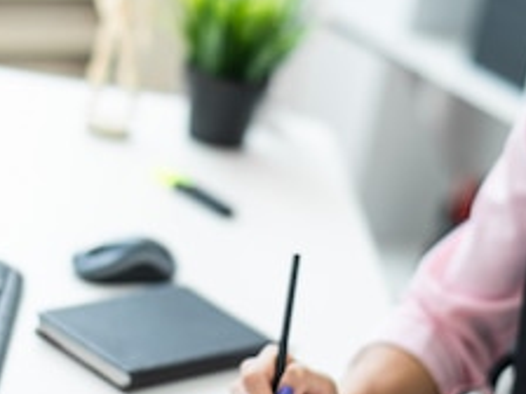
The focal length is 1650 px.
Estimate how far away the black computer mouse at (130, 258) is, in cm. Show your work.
Endpoints: (72, 262), (174, 259)
Physical span ≈ 10.3 cm
Apparent span = √((174 - 72)² + (262 - 259)²) = 102 px
Distance from the camera = focal length · physical span / apparent span = 1650 · 10.3 / 102 = 166.6 cm
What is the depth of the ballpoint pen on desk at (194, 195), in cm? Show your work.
Endpoints: (164, 175), (234, 215)
Physical span ≈ 9.4 cm
Apparent span = √((234 - 164)² + (215 - 175)²) = 81 px
Distance from the camera = focal length · physical span / apparent span = 1650 · 9.4 / 81 = 191.5 cm
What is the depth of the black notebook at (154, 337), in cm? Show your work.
Endpoints: (38, 320), (269, 342)
Physical span ≈ 21.7 cm
Apparent span = √((269 - 38)² + (342 - 320)²) = 232 px
Distance from the camera = focal length · physical span / apparent span = 1650 · 21.7 / 232 = 154.3 cm
